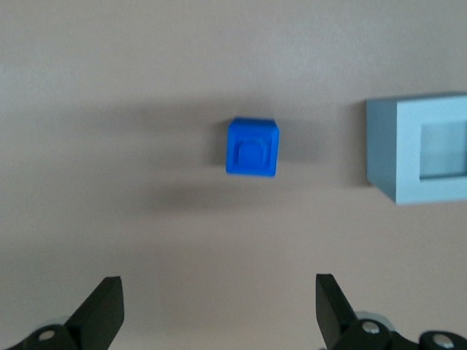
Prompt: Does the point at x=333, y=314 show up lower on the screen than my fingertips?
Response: Yes.

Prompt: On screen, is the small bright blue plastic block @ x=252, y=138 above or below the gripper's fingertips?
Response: The small bright blue plastic block @ x=252, y=138 appears above the gripper's fingertips in the camera image.

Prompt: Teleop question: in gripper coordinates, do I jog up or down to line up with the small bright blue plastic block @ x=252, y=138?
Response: It's up in the gripper's frame.

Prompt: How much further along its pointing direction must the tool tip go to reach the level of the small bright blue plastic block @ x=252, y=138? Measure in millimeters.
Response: About 138 mm along the axis.

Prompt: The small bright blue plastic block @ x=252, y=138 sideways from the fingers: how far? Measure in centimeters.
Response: About 1.8 cm to the right, I think.

